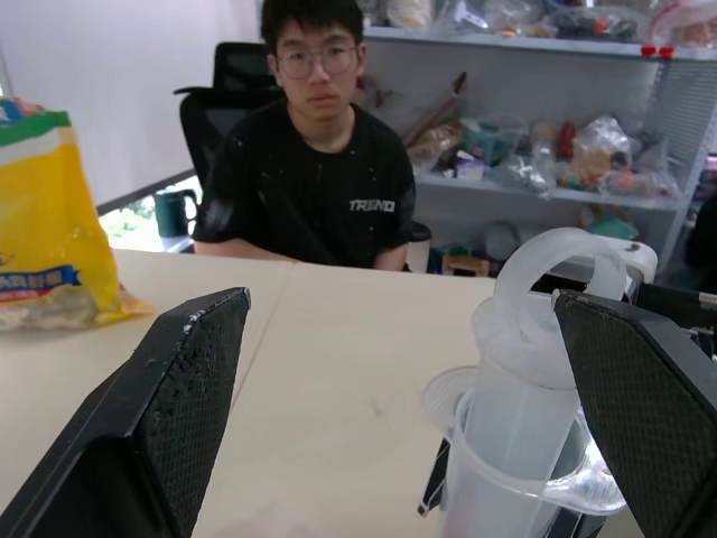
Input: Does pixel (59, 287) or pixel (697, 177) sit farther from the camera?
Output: Pixel (697, 177).
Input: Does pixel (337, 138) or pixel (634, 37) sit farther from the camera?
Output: Pixel (634, 37).
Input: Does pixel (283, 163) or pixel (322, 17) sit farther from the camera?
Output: Pixel (283, 163).
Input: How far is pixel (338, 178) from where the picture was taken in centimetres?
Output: Approx. 93.1 centimeters.
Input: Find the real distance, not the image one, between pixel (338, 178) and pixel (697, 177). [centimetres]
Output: Approx. 132.2 centimeters.
